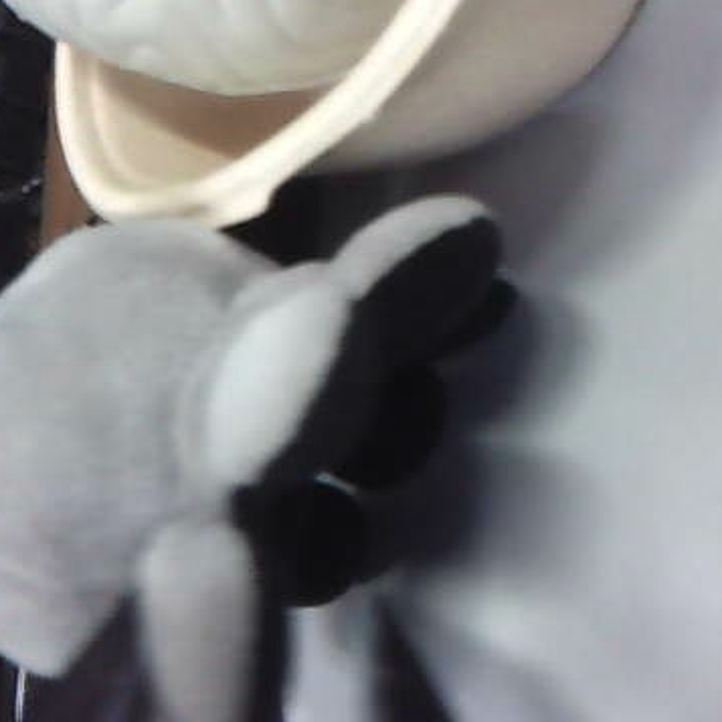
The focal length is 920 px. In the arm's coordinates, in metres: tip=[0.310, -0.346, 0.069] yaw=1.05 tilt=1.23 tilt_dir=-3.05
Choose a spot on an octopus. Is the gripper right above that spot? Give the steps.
Octopus: pixel (89, 441)
Spot straight below the gripper: (257, 606)
Offset right in the picture ≈ -0.010 m
Offset up in the picture ≈ 0.016 m
Picture right, in the arm's axes = (cos(yaw), sin(yaw)) = (cos(1.05), sin(1.05)) = (0.498, 0.867)
Picture up, in the arm's axes = (-sin(yaw), cos(yaw)) = (-0.867, 0.498)
Move = offset right × picture right + offset up × picture up = -0.010 × (0.498, 0.867) + 0.016 × (-0.867, 0.498) = (-0.019, -0.001) m
Target = tip + move = (0.310, -0.346) + (-0.019, -0.001) = (0.291, -0.347) m
Distance to move = √((-0.019)² + (-0.001)²) = 0.019 m
Lined up (within 0.02 m)? 0.019 < 0.02, so yes
